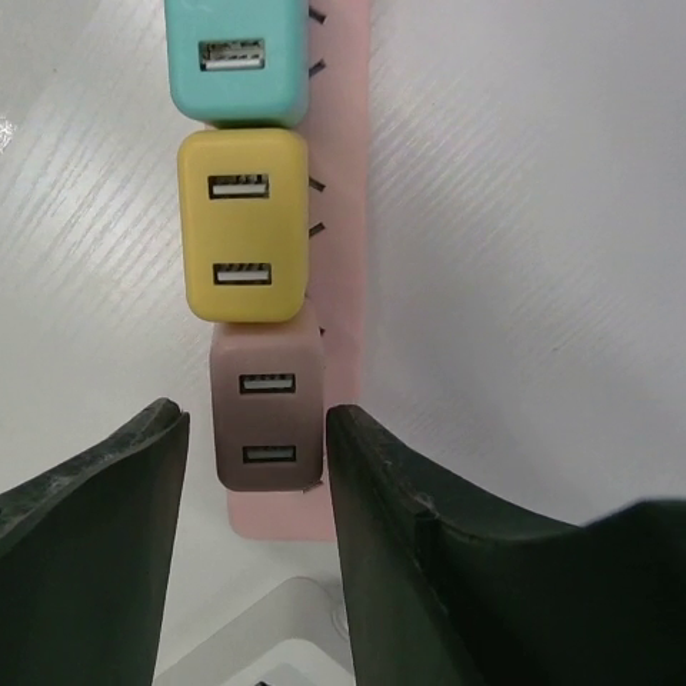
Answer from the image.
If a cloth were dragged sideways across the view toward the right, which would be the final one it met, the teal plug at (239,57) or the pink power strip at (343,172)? the pink power strip
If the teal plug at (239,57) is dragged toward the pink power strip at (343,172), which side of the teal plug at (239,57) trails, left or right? left
